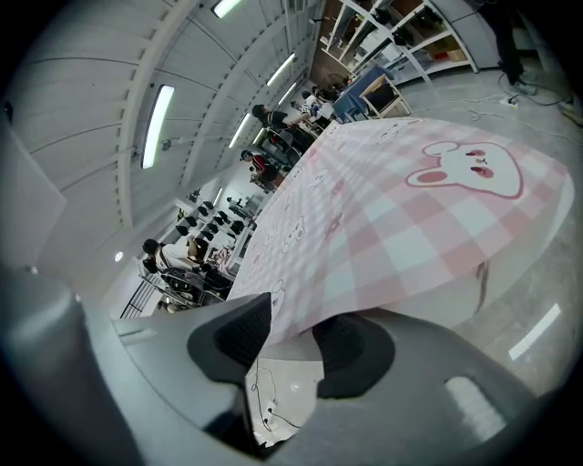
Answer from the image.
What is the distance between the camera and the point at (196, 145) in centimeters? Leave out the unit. 257.4
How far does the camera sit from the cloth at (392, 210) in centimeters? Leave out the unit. 10.7
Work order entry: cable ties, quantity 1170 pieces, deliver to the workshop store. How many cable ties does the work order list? The work order lists 1170 pieces.
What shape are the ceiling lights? The ceiling lights are long, thin bars.
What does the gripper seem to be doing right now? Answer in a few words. Nothing yet, held empty near a table
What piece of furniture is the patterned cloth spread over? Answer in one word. Table
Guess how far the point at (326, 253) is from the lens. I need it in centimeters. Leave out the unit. 15.8
